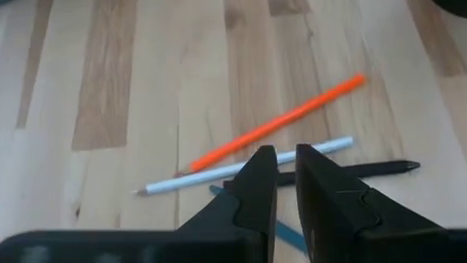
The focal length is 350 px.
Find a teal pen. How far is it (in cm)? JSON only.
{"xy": [285, 233], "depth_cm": 24.2}
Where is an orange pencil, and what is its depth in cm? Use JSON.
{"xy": [214, 157], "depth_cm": 27.2}
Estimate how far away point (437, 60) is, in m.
0.302
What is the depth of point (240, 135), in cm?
28.2
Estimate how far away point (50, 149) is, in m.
0.286
